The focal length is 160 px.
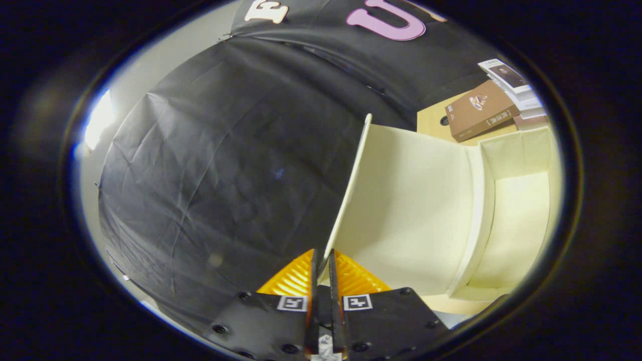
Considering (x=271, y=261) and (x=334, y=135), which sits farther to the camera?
(x=334, y=135)

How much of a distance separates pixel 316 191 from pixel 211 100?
1.885ft

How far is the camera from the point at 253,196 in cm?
47.0

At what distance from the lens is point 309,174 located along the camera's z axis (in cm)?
55.0

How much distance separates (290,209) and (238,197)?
17.0 centimetres

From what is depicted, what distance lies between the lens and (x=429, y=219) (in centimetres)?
17.0

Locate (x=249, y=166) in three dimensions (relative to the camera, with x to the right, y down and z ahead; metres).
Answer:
(-0.237, -0.075, 0.476)

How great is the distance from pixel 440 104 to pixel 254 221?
0.93 m

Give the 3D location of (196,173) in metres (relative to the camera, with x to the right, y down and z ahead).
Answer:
(-0.405, -0.049, 0.401)

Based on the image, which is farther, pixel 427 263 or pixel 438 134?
pixel 438 134

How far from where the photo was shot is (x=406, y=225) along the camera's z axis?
172 mm

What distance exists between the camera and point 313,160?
0.56 metres

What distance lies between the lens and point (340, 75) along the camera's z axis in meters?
0.63

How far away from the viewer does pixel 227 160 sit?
1.472 feet

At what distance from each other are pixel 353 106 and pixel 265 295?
79.9cm

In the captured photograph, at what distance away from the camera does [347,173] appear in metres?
0.61

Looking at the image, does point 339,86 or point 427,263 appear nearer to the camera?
point 427,263
